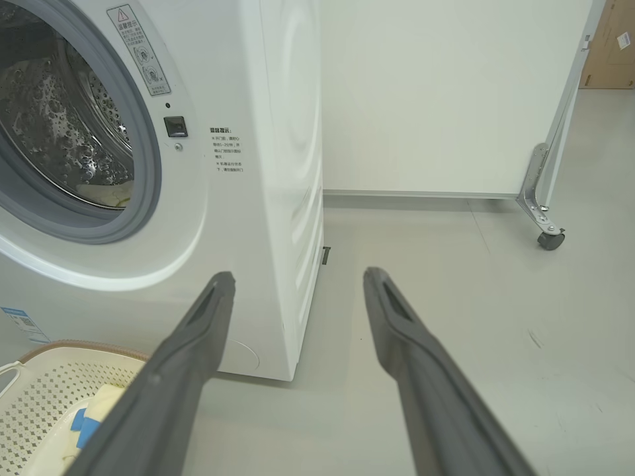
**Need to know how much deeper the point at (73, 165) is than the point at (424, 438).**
45.7 centimetres

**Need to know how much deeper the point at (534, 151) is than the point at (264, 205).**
55.4 centimetres

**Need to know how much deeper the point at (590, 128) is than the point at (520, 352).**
98.7 centimetres

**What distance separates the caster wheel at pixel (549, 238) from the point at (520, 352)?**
37.3 centimetres

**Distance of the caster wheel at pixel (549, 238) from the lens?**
85.1 centimetres

